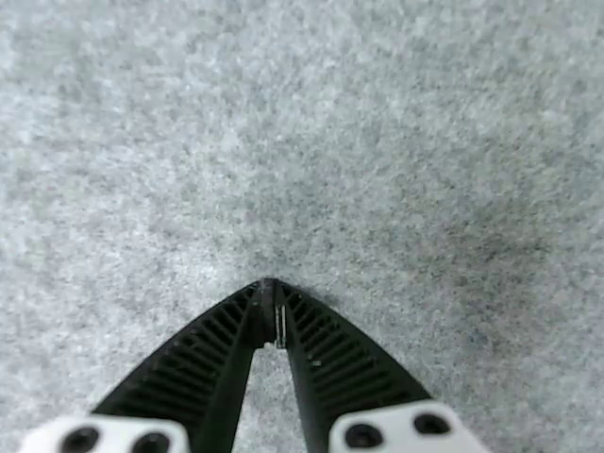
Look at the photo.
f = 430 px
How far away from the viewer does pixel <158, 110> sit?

0.102 m

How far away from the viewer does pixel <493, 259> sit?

0.115 m

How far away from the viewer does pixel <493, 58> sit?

0.098 m

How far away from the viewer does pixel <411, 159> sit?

0.106 m

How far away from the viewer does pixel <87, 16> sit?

0.095 m

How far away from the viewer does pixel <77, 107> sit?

0.101 m

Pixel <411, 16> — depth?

0.096 m

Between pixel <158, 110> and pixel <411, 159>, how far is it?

0.062 m

